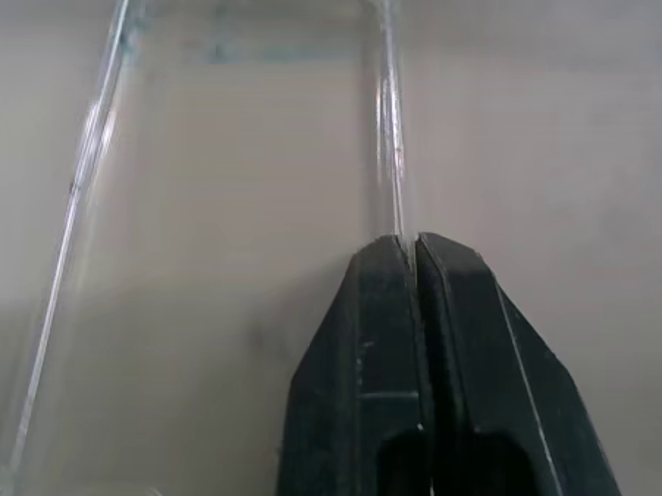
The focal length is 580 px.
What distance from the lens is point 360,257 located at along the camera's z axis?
0.084 meters

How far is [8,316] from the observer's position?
97 mm

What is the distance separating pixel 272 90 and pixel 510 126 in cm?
5.0

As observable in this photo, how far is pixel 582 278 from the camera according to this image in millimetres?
102

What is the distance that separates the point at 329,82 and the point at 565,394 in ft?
0.271

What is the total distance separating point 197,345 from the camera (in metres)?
0.095

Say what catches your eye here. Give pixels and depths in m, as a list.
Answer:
- case (223,170): 0.111 m

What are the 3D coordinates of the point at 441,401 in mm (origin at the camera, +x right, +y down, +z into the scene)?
(12, 17, 63)

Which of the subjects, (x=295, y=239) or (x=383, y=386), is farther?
(x=295, y=239)

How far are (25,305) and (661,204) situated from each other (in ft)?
0.383

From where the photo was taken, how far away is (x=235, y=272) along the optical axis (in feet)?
0.336

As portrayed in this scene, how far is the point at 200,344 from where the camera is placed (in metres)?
0.095

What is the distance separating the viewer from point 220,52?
0.406ft

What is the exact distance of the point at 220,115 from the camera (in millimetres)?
117

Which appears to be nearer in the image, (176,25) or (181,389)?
(181,389)

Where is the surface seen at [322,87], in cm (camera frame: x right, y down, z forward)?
(-0.2, -3.4, 12.1)

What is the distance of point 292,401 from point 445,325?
2.0cm
